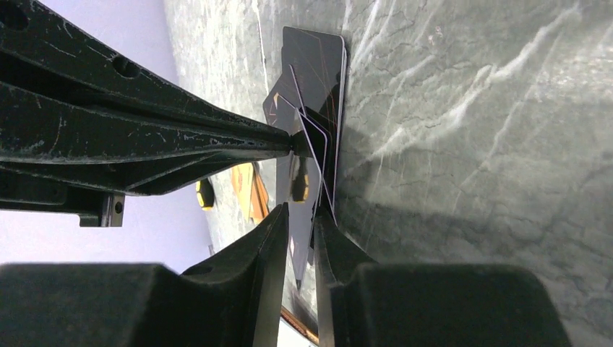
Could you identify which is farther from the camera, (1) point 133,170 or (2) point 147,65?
(2) point 147,65

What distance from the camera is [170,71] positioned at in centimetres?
63.8

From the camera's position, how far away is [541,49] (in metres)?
0.061

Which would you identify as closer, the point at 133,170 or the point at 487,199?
the point at 487,199

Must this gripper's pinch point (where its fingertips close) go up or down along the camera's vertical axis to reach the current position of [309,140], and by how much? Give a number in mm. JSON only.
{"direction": "up", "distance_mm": 34}

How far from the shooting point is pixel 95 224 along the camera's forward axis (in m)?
0.152

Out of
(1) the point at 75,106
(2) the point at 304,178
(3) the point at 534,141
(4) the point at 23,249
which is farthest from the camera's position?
(4) the point at 23,249

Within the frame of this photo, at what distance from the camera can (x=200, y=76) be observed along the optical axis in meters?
0.399

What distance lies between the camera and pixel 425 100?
0.295 ft

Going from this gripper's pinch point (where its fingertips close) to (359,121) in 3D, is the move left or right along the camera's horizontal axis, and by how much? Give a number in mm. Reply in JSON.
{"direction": "right", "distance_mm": 24}

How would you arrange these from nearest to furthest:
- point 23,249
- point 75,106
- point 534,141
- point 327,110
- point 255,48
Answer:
point 534,141 → point 75,106 → point 327,110 → point 255,48 → point 23,249

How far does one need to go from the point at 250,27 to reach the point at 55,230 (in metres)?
0.651

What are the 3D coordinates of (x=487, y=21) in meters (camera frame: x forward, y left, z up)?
(0.070, -0.039, 0.034)

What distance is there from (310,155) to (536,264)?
0.102 m

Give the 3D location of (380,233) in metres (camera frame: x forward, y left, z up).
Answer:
(0.124, -0.027, -0.024)

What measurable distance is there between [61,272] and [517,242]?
0.284 ft

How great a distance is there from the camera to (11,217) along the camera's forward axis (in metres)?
0.571

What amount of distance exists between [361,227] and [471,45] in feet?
0.273

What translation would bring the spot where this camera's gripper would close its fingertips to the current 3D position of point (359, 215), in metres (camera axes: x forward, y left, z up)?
(-0.015, -0.026, 0.000)

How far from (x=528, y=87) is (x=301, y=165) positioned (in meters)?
0.114

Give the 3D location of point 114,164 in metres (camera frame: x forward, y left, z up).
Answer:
(0.140, 0.089, 0.003)

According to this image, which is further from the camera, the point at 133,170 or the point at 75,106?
the point at 133,170

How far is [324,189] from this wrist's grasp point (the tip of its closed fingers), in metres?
0.016

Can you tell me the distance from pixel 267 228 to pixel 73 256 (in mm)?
724

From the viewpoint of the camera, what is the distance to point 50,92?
9.7 cm

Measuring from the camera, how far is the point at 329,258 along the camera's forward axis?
8.3 centimetres

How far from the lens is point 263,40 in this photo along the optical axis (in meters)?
0.188
